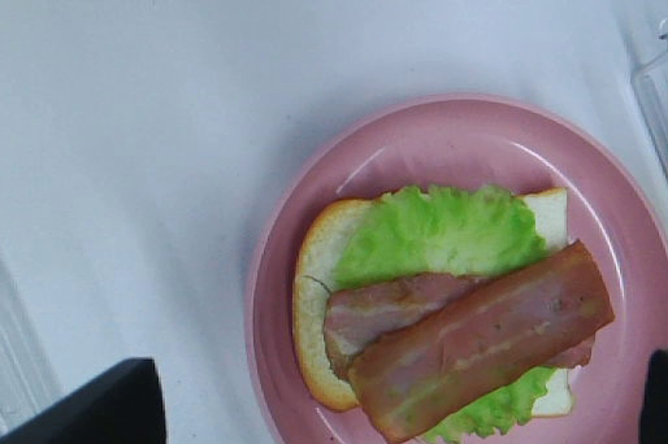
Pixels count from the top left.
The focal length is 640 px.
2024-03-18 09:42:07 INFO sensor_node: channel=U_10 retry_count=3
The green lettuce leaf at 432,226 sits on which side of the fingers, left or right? right
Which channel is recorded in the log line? The recorded channel is U_10.
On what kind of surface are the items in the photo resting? They are resting on a plain white surface.
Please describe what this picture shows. The picture shows a slice of bread topped with green lettuce and two strips of bacon on a pink plate, with dark gripper parts visible at the lower edges.
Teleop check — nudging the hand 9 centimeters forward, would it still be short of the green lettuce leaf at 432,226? yep
